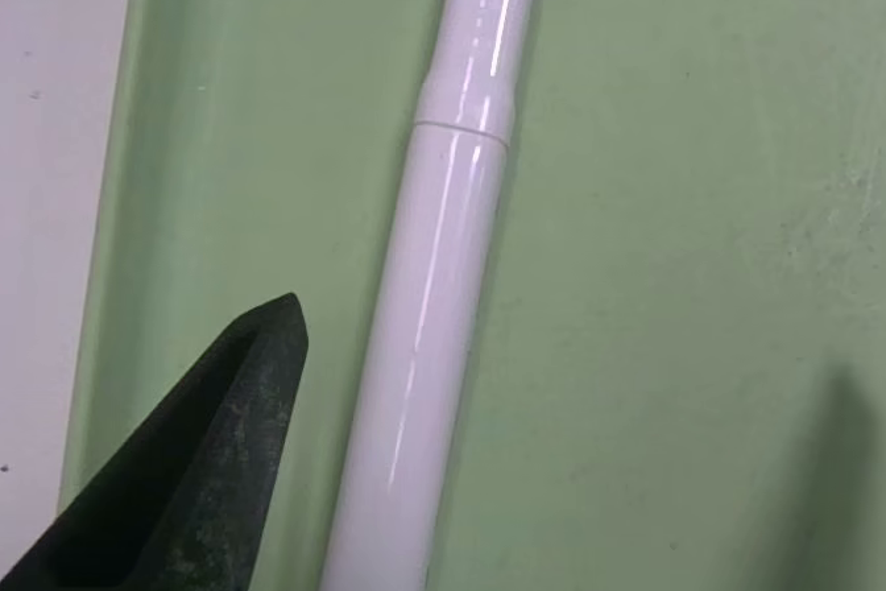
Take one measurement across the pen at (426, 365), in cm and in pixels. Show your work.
Physical span ~ 1.6 cm
Opposite edges: (365, 354), (465, 373)
Span in the image = sqrt((465 - 365)**2 + (373 - 354)**2) = 102 px
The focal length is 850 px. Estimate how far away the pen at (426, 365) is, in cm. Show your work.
Depth = focal length * physical span / span in the image = 850 * 1.6 / 102 = 13.3 cm
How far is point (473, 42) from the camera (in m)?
0.14
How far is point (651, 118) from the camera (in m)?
0.15
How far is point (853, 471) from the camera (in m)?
0.14
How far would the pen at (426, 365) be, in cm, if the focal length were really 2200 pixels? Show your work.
Depth = focal length * physical span / span in the image = 2200 * 1.6 / 102 = 34.5 cm
